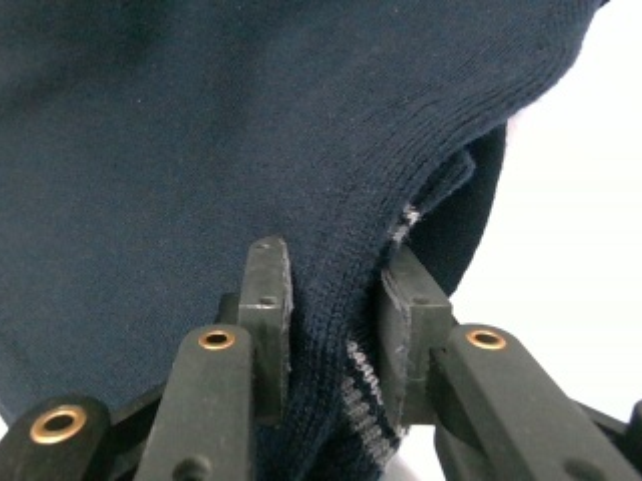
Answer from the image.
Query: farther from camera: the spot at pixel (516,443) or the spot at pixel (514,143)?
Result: spot at pixel (514,143)
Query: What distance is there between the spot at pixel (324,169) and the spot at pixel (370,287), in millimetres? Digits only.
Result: 32
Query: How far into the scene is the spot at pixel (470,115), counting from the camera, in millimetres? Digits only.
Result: 88
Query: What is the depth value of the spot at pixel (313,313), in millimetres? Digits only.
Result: 82
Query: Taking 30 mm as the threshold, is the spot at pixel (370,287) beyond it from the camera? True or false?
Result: true
